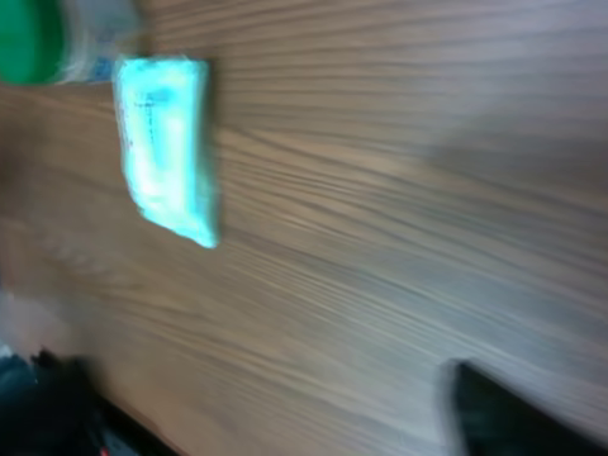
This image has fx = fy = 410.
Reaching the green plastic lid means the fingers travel 5.7 in left, 3.1 in up and 7.3 in forward.
